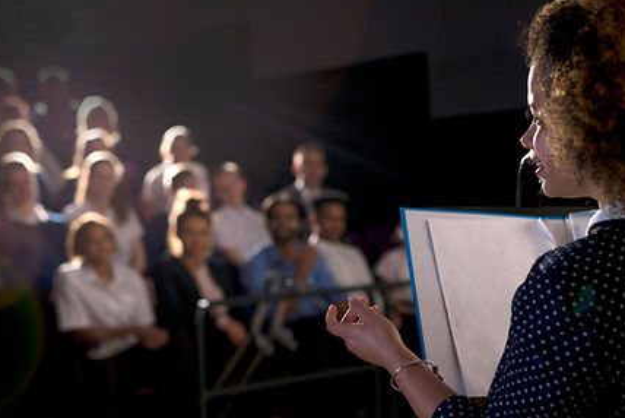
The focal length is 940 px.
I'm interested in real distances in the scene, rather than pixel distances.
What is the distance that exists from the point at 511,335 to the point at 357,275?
365 cm

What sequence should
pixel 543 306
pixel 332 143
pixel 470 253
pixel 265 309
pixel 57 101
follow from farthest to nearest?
pixel 332 143 > pixel 57 101 > pixel 265 309 > pixel 470 253 > pixel 543 306

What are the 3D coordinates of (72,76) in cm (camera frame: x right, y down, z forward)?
(-200, -110, 793)

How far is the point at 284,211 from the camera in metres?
4.50

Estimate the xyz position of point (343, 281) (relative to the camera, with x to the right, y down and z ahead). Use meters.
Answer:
(0.15, 0.35, 4.56)

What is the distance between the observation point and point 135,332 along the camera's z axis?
12.8 ft

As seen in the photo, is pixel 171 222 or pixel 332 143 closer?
pixel 171 222

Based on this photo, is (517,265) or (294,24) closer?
(517,265)

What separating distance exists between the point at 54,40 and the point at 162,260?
14.6 feet

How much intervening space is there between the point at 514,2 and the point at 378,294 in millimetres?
1763

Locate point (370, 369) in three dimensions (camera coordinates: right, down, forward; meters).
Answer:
(0.26, 0.71, 4.20)

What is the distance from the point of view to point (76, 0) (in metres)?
8.03

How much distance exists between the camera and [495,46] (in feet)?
17.6

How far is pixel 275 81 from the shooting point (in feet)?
24.8

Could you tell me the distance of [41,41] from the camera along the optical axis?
26.1 feet

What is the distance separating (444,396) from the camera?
1.11 m

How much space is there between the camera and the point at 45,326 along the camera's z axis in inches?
155

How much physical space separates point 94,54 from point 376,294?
15.5 ft

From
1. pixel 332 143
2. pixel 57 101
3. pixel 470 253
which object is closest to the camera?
pixel 470 253

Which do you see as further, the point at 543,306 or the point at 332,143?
the point at 332,143

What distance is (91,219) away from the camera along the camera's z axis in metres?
3.97

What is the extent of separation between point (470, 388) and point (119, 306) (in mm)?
2801

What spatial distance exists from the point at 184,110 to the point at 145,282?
13.5 feet
